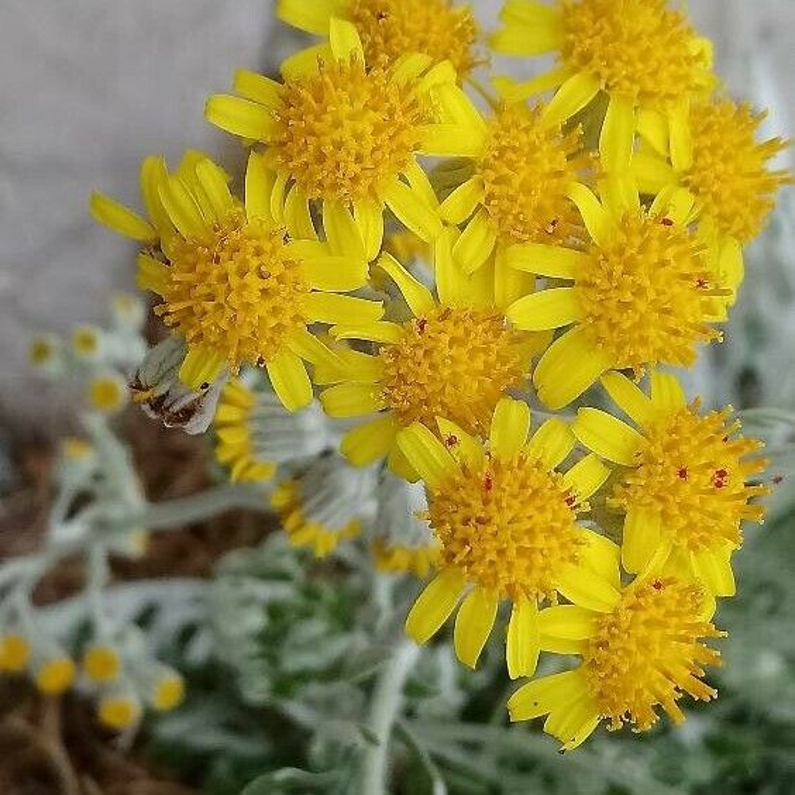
Please work out how wide the yellow daisy-like flower seen at [241, 274] is. (Unit: millimetres) Leave out the unit.
Answer:
14
Give me the range from the camera to the flower disc floret seen at [236, 291]. (Unit: millimetres) Leave out the unit.
Answer:
91
What depth does the camera see the yellow petal seen at [474, 625] at (millimetres)? Leave out the unit.
Answer:
93
